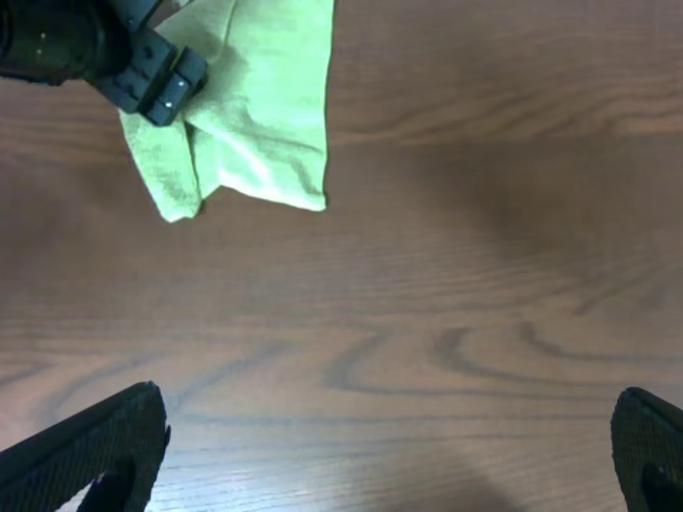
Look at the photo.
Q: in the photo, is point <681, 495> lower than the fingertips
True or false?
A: True.
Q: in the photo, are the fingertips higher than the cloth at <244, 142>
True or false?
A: False.
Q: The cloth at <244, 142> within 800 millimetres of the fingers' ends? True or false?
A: True.
